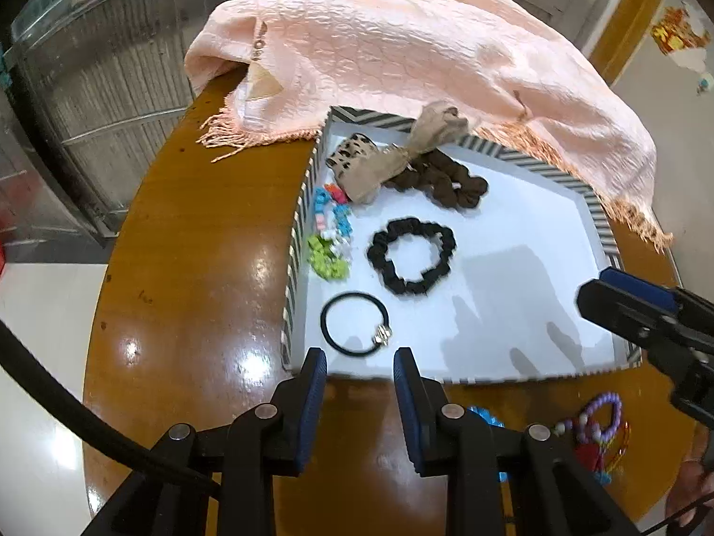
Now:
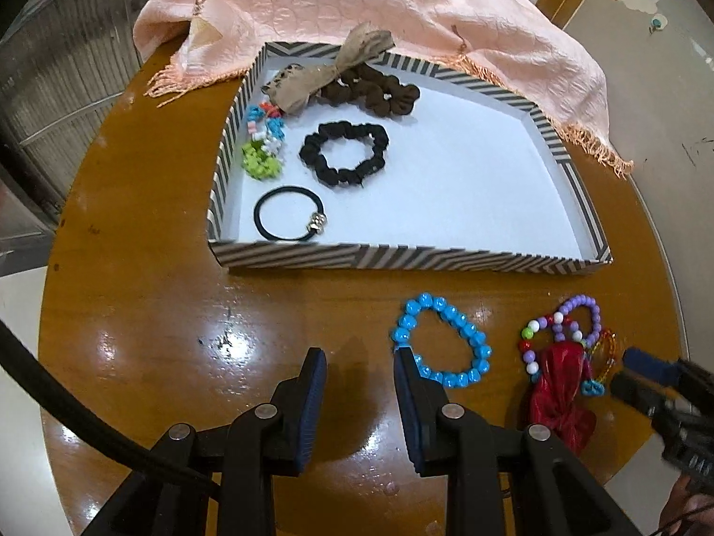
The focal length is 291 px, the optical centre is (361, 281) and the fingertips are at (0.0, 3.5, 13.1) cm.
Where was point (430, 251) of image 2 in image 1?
[486, 382]
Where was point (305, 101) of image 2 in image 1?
[375, 194]
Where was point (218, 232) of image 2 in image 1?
[289, 349]
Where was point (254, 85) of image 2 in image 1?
[320, 161]
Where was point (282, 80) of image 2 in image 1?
[350, 159]
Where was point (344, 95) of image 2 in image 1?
[412, 180]
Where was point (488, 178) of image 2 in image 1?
[542, 279]
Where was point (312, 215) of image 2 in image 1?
[377, 327]
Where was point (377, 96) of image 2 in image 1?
[446, 187]
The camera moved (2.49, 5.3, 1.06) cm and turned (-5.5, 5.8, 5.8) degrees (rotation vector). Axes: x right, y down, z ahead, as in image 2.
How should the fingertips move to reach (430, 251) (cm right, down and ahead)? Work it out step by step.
Match in image 1: (486, 382)
Lens distortion: too large to triangulate
Estimated depth ≈ 15.4 cm
Right of the camera = (x - centre x) · depth / focal length = (430 - 361) · 15.4 / 291 = 3.7 cm
Down from the camera = (y - centre y) · depth / focal length = (251 - 281) · 15.4 / 291 = -1.6 cm
Offset = (right, down, depth) - fingertips = (3.7, -1.6, 15.4) - (0.0, 3.5, 13.1) = (3.7, -5.1, 2.3) cm
Between the fingers? no
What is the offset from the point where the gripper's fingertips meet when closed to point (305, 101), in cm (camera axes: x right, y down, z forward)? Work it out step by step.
Match in image 1: (375, 194)
Lens distortion: too large to triangulate
Estimated depth ≈ 18.9 cm
Right of the camera ≈ -4.3 cm
Down from the camera ≈ -13.7 cm
Offset = (right, down, depth) - fingertips = (-4.3, -13.7, 18.9) - (0.0, 3.5, 13.1) = (-4.3, -17.2, 5.8) cm
Between the fingers? no
